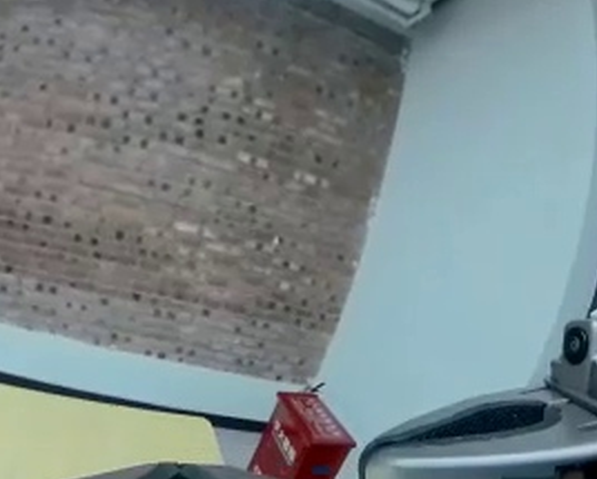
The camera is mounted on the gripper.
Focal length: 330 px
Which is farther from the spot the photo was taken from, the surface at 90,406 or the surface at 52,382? the surface at 52,382
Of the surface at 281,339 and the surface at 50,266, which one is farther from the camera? the surface at 281,339
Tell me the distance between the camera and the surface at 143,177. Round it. 1.5 metres
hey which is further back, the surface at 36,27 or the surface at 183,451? the surface at 36,27
